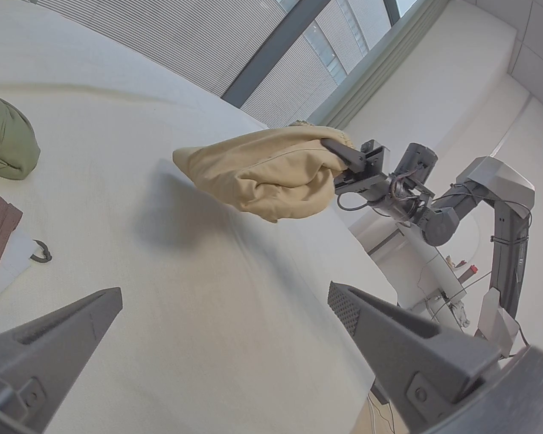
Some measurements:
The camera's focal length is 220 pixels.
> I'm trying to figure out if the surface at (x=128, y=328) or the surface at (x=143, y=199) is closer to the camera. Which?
surface at (x=128, y=328)
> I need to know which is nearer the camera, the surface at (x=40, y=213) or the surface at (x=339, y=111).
surface at (x=40, y=213)
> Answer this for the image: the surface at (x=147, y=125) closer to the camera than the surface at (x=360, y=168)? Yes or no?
No
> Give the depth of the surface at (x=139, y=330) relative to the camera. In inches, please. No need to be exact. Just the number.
7
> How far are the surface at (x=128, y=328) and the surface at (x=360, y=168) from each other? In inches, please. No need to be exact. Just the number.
14
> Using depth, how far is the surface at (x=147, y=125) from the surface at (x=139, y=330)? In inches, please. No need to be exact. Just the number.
16
